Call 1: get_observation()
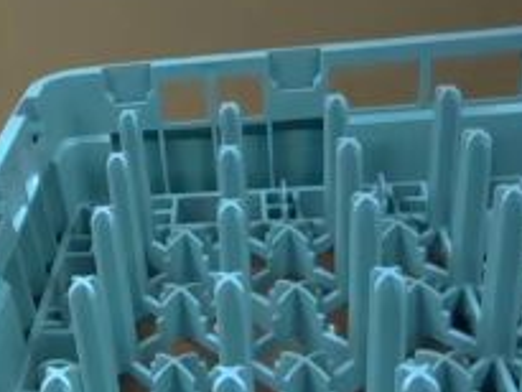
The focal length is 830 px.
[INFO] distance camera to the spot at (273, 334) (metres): 0.392
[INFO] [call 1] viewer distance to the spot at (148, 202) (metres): 0.459
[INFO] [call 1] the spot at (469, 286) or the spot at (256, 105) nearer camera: spot at (469, 286)
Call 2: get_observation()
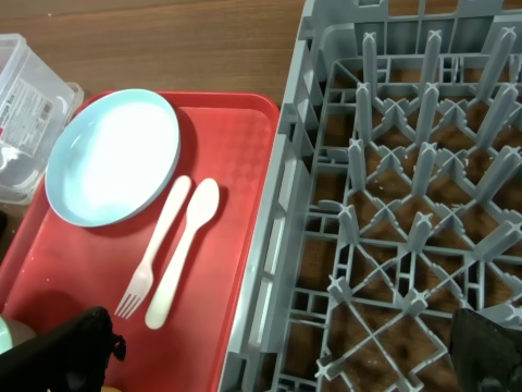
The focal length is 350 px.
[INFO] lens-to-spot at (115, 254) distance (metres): 0.395
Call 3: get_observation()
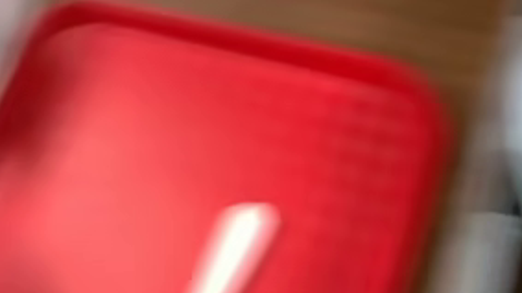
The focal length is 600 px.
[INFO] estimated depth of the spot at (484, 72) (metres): 0.371
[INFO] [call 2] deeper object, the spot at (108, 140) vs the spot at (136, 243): spot at (108, 140)
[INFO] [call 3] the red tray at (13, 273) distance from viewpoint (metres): 0.391
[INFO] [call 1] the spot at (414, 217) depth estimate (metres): 0.482
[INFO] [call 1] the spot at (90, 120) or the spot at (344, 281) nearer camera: spot at (344, 281)
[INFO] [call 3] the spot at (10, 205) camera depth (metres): 0.409
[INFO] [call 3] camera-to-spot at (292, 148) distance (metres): 0.377
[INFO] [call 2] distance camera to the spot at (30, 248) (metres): 0.437
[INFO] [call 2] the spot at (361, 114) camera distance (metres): 0.306
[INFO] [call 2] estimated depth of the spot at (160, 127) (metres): 0.439
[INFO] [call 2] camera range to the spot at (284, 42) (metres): 0.446
